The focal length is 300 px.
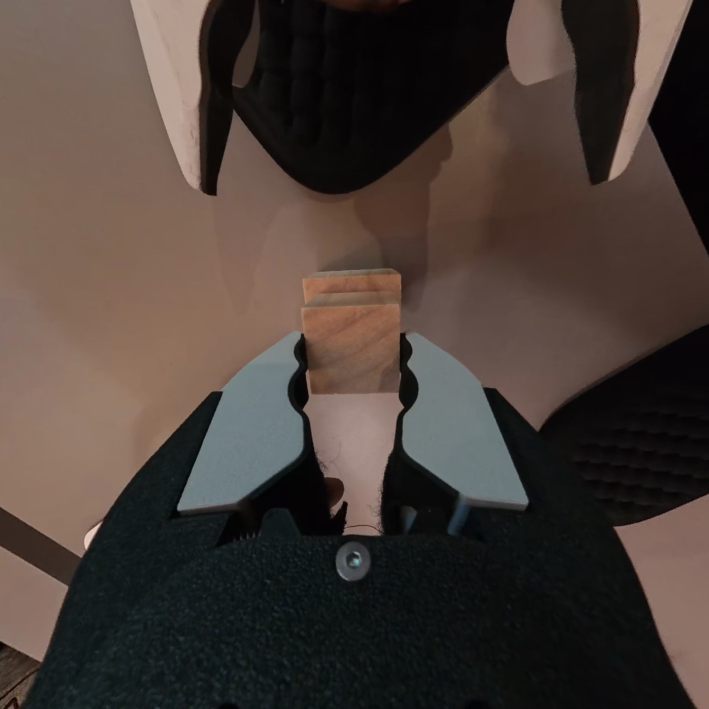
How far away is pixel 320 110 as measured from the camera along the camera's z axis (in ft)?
0.504

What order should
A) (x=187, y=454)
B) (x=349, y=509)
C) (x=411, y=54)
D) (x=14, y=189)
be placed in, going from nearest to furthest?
(x=187, y=454) → (x=411, y=54) → (x=14, y=189) → (x=349, y=509)

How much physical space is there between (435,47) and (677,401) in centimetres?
26.4

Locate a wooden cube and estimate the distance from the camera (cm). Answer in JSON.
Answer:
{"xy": [351, 347], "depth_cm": 12.1}

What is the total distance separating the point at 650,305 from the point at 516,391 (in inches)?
4.00

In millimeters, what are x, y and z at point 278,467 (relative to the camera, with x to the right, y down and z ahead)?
(-18, 26, 69)

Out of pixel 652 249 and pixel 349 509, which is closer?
pixel 652 249

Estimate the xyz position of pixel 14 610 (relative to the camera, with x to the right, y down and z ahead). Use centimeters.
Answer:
(-37.1, 27.9, 32.4)

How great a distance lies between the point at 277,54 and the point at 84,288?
0.623 feet

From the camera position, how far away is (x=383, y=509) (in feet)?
0.872

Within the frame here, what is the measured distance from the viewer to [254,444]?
0.076 meters

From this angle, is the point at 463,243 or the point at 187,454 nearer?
the point at 187,454

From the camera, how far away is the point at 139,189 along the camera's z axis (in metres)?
0.184

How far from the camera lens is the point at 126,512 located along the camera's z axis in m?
0.062

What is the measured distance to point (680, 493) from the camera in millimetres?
229

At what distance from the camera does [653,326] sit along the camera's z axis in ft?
0.675

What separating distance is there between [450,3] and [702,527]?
433 mm

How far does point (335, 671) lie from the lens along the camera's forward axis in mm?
39
